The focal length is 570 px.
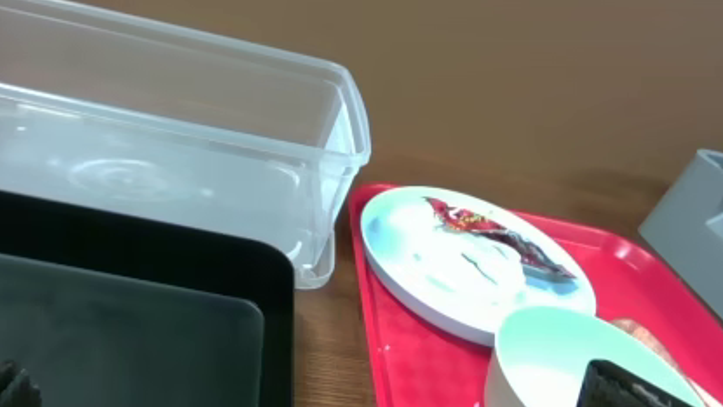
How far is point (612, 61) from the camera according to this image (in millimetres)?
621

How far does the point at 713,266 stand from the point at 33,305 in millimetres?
553

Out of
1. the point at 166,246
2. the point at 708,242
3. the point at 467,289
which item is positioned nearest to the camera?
the point at 166,246

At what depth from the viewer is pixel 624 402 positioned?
8.6 centimetres

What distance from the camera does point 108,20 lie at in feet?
1.433

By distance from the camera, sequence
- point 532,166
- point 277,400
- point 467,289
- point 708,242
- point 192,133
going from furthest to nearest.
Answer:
point 532,166 → point 708,242 → point 467,289 → point 192,133 → point 277,400

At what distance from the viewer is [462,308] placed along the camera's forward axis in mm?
408

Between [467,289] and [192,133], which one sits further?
[467,289]

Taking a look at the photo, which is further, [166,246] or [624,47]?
[624,47]

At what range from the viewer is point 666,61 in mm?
626

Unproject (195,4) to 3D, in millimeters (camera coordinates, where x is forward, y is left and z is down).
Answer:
(543, 165, -198)

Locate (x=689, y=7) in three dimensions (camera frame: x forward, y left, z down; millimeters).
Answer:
(599, -330, -200)

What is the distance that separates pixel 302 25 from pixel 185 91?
15.3 centimetres

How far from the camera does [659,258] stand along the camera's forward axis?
23.16 inches

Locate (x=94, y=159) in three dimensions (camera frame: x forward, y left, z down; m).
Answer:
(0.312, 0.154, -0.026)

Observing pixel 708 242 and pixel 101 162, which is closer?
pixel 101 162

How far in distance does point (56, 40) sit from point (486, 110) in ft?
1.425

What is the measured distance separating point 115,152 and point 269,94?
19.5 cm

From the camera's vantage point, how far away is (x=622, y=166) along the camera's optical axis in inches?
27.11

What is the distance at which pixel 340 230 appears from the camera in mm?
456

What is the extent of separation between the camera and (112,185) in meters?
0.323

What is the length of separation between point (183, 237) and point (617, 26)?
499 millimetres

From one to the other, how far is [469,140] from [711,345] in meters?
0.300
